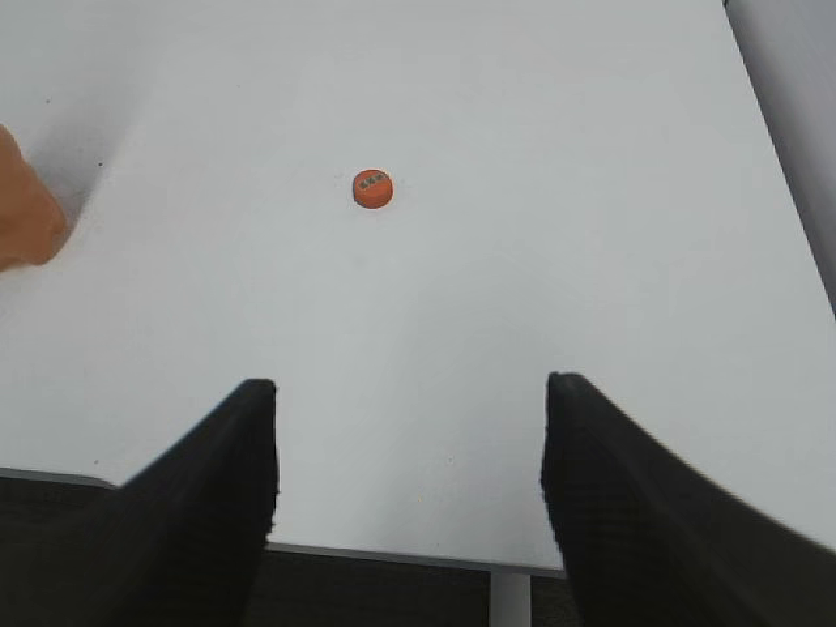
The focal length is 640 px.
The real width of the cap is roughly three centimetres.
